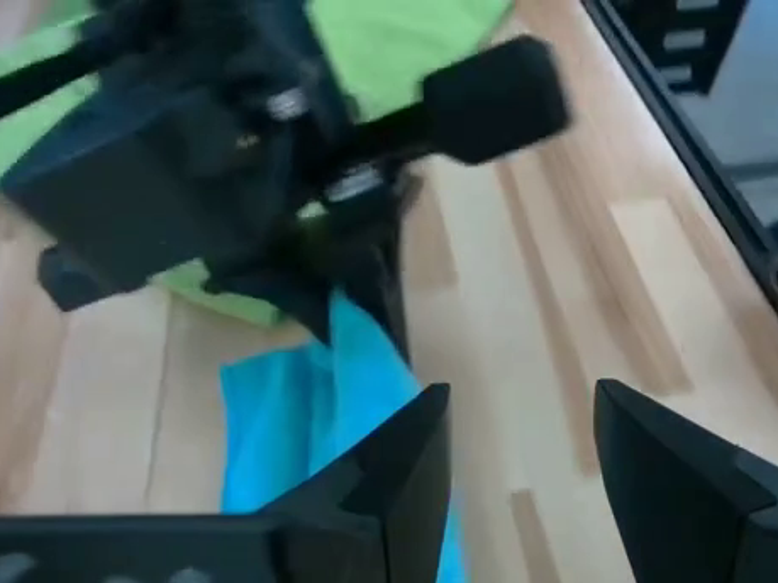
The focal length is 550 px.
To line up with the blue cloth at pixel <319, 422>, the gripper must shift left.
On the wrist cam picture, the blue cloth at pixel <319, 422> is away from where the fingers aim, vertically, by 61 mm down.
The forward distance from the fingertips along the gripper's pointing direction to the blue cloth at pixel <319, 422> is 93 mm.
